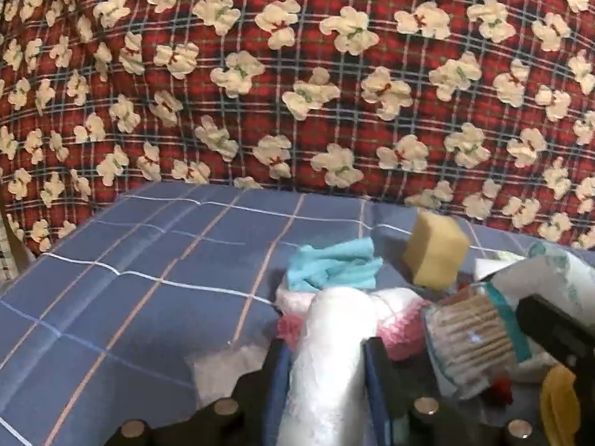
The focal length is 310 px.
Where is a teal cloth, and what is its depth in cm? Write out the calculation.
Location: (351, 263)
Edges: (287, 266), (382, 262)
Apparent size = √((382 - 287)² + (266 - 262)²) = 95 px
Physical size ≈ 7.3 cm
Distance = focal length × physical size / apparent size = 310 × 7.3 / 95 = 23.8 cm
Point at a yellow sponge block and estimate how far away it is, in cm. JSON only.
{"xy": [439, 245], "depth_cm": 27.1}
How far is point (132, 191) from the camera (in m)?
0.433
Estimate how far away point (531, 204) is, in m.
0.461
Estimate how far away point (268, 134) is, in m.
0.417
